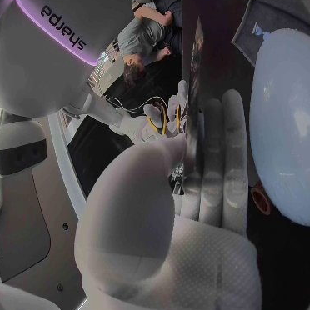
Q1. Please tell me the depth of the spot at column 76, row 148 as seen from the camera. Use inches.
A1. roughly 66.6 in

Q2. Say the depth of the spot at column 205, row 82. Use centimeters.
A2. roughly 40.7 cm

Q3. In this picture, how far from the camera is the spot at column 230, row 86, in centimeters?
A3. roughly 27.7 cm

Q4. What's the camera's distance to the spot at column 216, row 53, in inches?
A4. roughly 10.0 in

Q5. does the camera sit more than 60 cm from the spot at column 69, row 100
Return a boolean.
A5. false

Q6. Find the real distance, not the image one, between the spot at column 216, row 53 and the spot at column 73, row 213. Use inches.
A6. roughly 73.8 in

